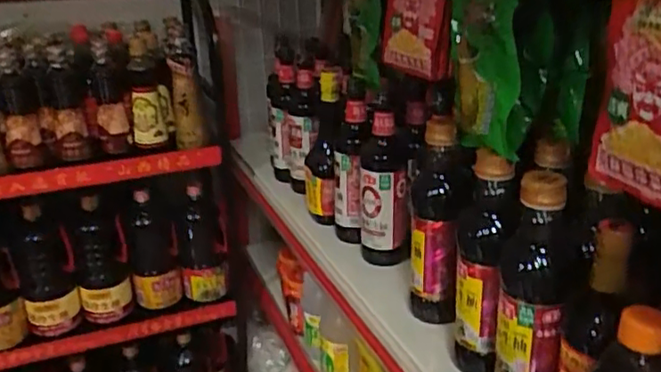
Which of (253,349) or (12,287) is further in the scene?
(253,349)

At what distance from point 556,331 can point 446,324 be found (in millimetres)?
224

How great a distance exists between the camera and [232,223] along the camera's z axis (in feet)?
5.140

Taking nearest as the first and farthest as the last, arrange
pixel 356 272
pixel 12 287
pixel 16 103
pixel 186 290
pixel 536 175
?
pixel 536 175
pixel 356 272
pixel 16 103
pixel 12 287
pixel 186 290

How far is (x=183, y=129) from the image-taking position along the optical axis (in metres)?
1.222

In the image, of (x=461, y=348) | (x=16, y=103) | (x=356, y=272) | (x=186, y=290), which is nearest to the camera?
(x=461, y=348)

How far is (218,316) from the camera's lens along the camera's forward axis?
1402 millimetres

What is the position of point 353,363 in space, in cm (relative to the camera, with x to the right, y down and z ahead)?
(4.0, 31.4, 110.5)

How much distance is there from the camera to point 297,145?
1154 mm

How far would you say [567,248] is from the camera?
0.651 m

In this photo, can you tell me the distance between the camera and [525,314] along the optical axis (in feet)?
2.000

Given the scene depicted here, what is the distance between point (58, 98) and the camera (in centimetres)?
115.0

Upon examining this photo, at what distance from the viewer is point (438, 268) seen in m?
0.805

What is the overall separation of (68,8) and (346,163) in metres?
0.603

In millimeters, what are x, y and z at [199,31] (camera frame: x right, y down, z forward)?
(-270, -318, 1287)

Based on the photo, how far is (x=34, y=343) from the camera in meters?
1.277

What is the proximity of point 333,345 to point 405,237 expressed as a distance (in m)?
0.308

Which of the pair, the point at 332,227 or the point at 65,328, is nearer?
the point at 332,227

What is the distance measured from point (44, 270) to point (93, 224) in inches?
5.39

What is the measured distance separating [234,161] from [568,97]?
0.824m

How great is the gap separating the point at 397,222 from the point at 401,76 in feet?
0.700

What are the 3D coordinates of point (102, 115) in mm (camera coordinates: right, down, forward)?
(-428, -133, 1178)
